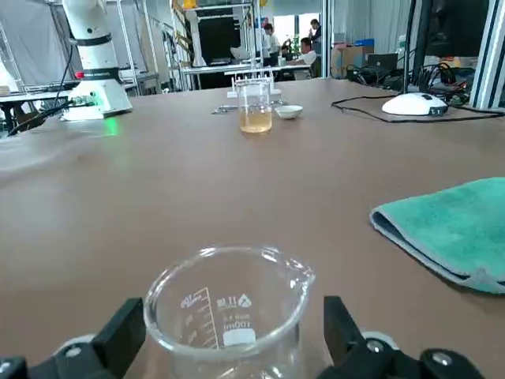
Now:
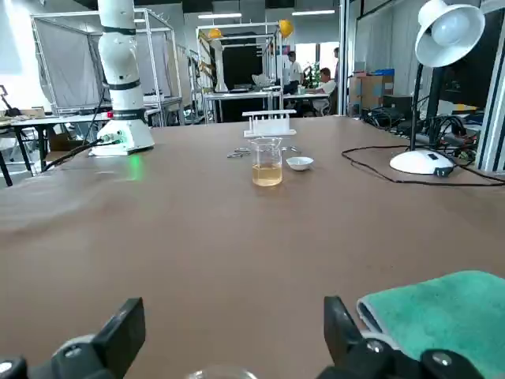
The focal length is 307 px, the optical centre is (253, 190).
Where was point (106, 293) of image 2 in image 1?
[84, 228]
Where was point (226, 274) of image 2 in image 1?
[220, 203]
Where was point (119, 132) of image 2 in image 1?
[92, 93]
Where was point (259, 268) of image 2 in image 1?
[257, 196]
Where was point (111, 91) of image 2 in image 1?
[80, 48]
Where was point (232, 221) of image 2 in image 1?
[221, 161]
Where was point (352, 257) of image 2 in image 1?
[356, 181]
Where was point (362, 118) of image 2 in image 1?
[347, 78]
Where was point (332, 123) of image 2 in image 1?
[317, 83]
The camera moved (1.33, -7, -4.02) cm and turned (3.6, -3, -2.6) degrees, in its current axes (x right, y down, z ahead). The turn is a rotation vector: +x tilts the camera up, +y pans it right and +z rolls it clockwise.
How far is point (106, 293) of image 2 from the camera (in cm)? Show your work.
In image 1: (84, 228)
Lens distortion: small
With the camera's turn undone = (84, 228) rotated by (-3.6, 3, 2.6) degrees = (101, 239)
Disparity in y = 239 - 293 = -54 px
Pixels from centre = 239 - 190 = 49 px
Depth = (focal length * move down - pixels from centre * move ahead) / disparity = (307 * (-7) - 49 * (-4.02)) / (-54) = (-2149 - (-196.98)) / (-54) = -1952.02 / (-54) = 36.1 cm
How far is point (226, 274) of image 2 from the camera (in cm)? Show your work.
In image 1: (220, 203)
Lens distortion: small
With the camera's turn undone = (220, 203) rotated by (-3.6, 3, 2.6) degrees = (235, 221)
Disparity in y = 221 - 274 = -53 px
Pixels from centre = 221 - 190 = 31 px
Depth = (focal length * move down - pixels from centre * move ahead) / disparity = (307 * (-7) - 31 * (-4.02)) / (-53) = (-2149 - (-124.62)) / (-53) = -2024.38 / (-53) = 38.2 cm
